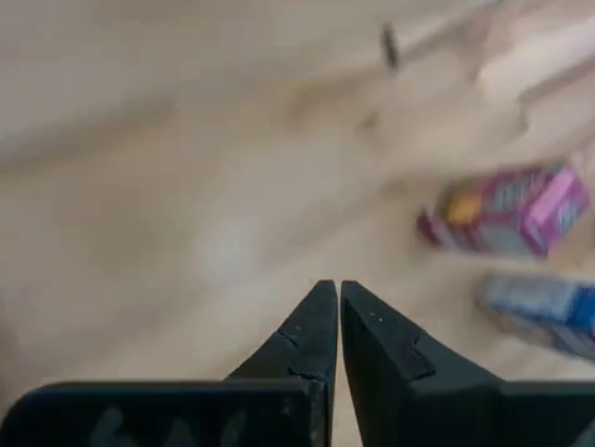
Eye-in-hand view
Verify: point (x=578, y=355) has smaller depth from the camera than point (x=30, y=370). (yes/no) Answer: no
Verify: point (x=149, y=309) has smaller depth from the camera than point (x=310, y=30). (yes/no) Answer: yes
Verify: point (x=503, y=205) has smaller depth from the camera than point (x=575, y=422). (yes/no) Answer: no
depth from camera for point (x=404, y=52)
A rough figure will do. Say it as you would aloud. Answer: forty centimetres
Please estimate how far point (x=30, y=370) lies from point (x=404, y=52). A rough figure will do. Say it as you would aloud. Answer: forty-two centimetres
